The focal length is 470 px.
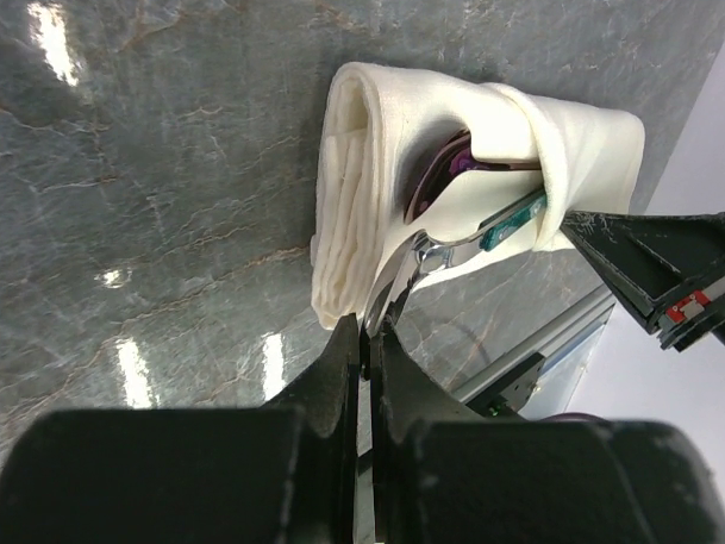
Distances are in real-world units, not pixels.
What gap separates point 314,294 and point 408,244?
42 mm

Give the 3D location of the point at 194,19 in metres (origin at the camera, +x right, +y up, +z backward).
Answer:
(-0.041, 0.062, -0.113)

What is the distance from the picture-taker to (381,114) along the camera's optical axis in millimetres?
138

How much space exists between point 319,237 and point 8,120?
9.0 centimetres

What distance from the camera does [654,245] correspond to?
0.265 metres

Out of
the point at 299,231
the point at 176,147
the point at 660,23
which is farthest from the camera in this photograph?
the point at 660,23

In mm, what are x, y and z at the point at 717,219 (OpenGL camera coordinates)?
(196, 29, -250)

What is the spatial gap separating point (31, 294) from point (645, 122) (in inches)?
16.18

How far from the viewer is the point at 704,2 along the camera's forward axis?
327 millimetres

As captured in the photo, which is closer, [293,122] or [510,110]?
[293,122]

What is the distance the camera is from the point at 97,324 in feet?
0.440

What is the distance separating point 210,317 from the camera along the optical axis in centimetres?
16.1

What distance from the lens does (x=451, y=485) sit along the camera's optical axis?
31 mm

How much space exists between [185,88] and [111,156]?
2.5cm

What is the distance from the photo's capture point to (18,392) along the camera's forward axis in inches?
5.05

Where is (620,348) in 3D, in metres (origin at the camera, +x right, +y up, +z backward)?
(0.344, -0.101, -0.610)

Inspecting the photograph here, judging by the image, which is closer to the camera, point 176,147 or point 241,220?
point 176,147

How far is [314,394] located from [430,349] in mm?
210

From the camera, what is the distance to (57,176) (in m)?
0.110

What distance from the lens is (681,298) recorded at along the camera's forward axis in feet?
0.777

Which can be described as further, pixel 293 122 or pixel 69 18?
pixel 293 122

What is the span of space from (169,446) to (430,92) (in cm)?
14.5

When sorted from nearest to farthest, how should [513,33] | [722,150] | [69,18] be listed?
[69,18], [513,33], [722,150]
